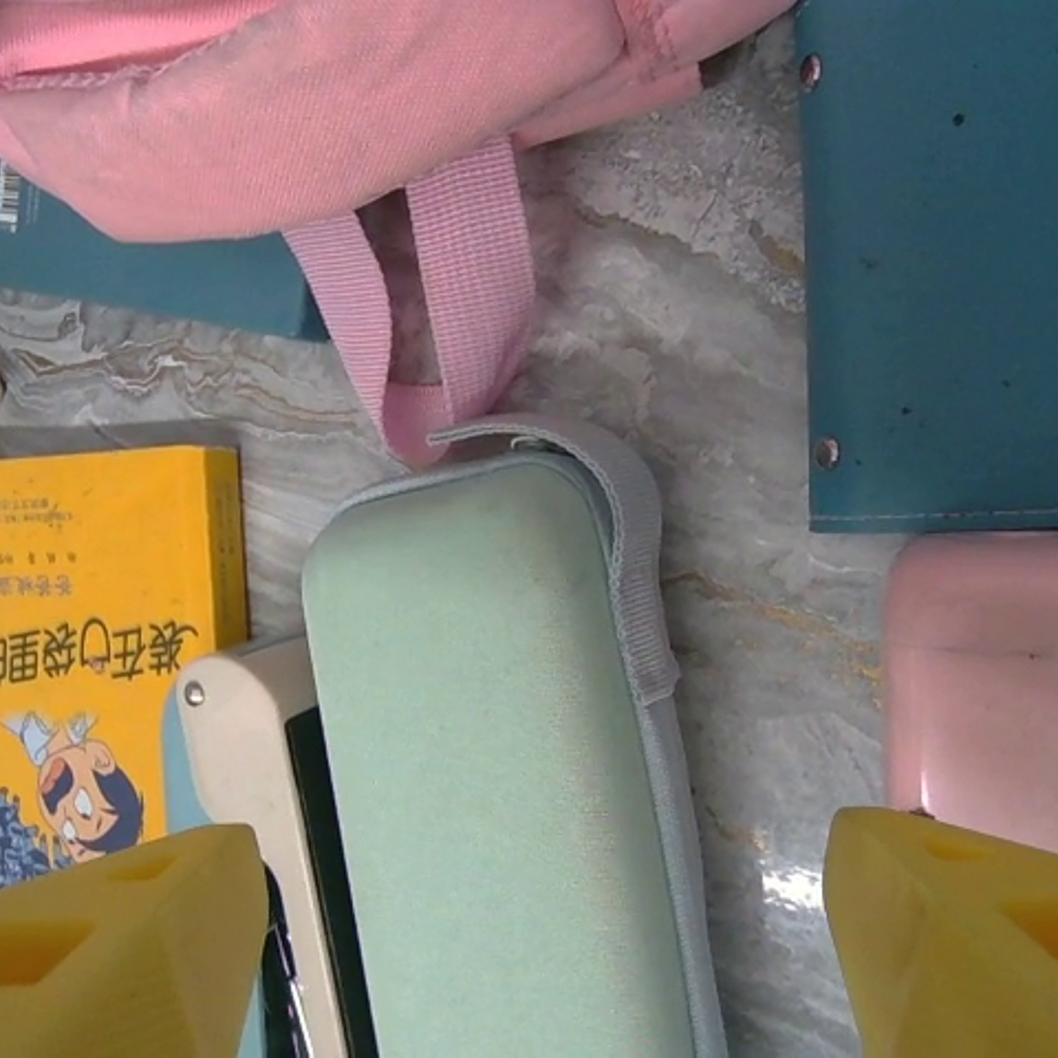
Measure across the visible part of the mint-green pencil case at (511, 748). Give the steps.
Actual size: about 7.3 cm
Opposite edges: (330, 771), (678, 728)
Size in the image = sqrt((678 - 330)^2 + (771 - 728)^2) = 351 px
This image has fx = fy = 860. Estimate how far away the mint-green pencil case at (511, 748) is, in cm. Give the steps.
Distance from the camera = focal length * actual size / size in the image = 860 * 7.3 / 351 = 17.9 cm
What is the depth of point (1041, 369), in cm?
14.8
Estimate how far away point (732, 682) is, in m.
0.19
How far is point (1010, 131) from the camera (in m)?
0.15
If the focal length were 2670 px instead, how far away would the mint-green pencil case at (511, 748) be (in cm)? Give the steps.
Distance from the camera = focal length * actual size / size in the image = 2670 * 7.3 / 351 = 55.5 cm
